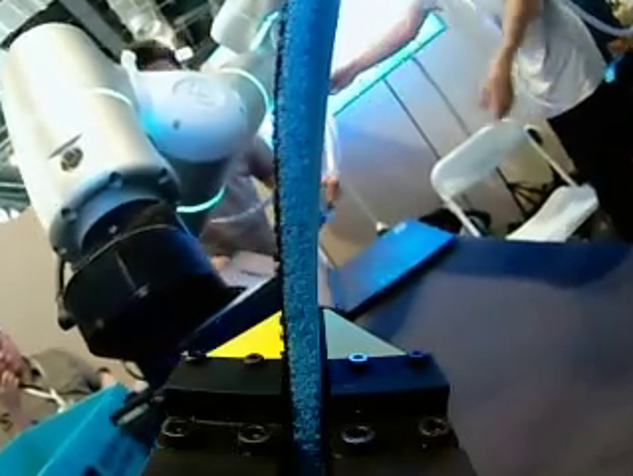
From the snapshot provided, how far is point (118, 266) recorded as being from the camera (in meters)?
0.15

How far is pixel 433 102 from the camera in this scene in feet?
6.52

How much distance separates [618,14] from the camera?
6.096 feet

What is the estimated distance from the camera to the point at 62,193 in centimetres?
20.5

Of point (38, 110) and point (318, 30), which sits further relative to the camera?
point (38, 110)

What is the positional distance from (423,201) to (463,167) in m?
0.64

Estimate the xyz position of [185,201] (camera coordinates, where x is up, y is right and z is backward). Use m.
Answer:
(0.031, -0.118, -0.365)

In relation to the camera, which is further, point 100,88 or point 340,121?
point 340,121

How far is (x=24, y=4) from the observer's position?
3313mm

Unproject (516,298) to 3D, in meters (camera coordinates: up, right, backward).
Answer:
(-0.077, 0.226, -0.439)

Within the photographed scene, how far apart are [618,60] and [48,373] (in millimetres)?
3163

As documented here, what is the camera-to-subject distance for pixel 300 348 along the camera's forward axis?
0.08 meters

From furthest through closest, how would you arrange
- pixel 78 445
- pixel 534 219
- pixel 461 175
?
pixel 461 175 → pixel 534 219 → pixel 78 445

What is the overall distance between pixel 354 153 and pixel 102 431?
1834 millimetres

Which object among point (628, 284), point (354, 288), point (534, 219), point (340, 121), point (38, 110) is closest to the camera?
point (38, 110)

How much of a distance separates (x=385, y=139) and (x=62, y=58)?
6.440 feet

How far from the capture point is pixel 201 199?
37.9 centimetres

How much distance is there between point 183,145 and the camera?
33.3 centimetres

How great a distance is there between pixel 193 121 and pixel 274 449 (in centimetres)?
31.6

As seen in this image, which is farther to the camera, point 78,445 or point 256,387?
point 78,445

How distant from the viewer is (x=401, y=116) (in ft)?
6.74

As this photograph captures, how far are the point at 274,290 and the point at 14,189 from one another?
7642 millimetres

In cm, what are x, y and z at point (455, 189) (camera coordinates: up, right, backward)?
(16.8, 51.9, -150.4)
